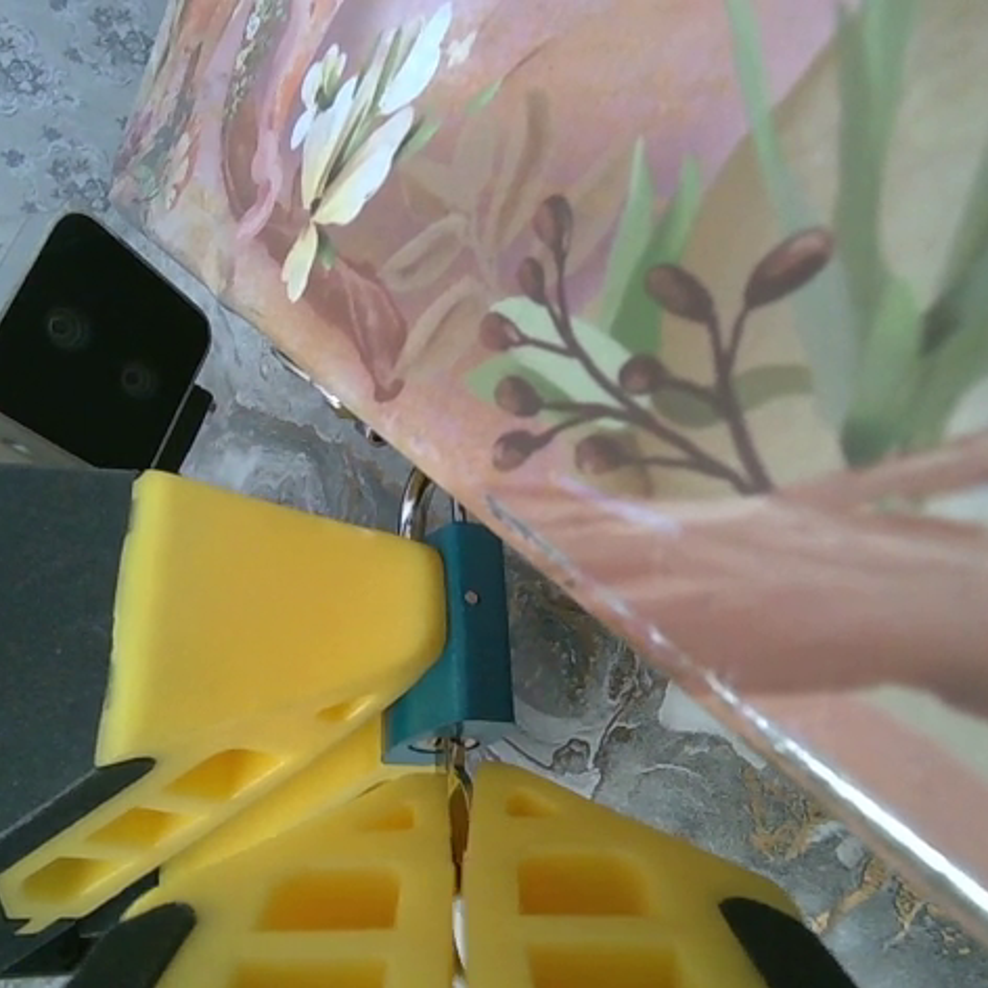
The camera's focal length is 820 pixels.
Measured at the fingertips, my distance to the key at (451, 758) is 0.7 centimetres.
